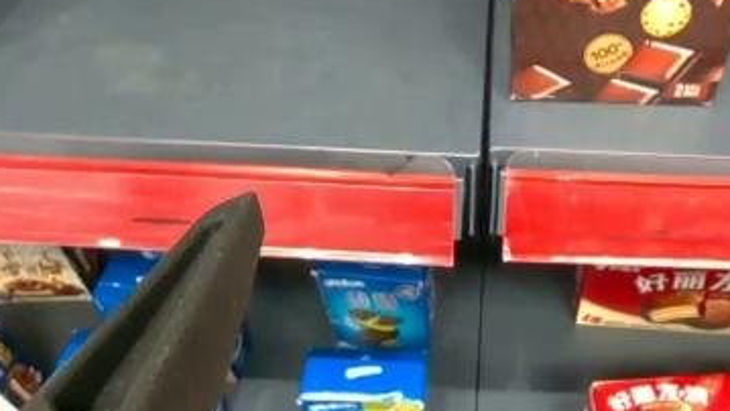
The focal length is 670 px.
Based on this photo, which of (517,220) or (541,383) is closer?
(517,220)

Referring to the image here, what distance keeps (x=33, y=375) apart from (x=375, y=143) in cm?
46.8

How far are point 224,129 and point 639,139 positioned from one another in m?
0.182

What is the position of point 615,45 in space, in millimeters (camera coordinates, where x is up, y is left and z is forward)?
(69, -107, 276)

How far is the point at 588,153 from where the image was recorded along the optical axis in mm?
281

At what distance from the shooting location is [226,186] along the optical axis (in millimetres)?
296

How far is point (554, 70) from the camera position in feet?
0.946

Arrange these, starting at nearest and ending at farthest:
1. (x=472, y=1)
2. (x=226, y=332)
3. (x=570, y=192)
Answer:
(x=226, y=332), (x=570, y=192), (x=472, y=1)

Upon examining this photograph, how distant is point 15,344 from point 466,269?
41.8 centimetres

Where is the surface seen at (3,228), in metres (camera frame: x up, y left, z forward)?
(-0.011, 0.157, 0.324)

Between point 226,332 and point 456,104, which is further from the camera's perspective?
point 456,104

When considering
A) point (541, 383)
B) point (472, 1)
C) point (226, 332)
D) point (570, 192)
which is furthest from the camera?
point (541, 383)

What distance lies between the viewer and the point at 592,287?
62.4 centimetres

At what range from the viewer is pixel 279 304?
708 mm

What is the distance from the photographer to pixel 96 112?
32.0 centimetres

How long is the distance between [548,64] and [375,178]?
0.090m

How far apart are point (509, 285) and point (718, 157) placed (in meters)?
0.442

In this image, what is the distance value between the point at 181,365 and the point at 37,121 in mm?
259

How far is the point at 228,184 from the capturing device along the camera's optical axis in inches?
11.63

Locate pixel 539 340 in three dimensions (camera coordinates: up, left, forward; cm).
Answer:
(-13.7, -17.7, 65.3)

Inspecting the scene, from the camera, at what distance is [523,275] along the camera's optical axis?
2.309 ft

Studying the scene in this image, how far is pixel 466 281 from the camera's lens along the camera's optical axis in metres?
0.709

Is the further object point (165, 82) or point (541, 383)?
point (541, 383)
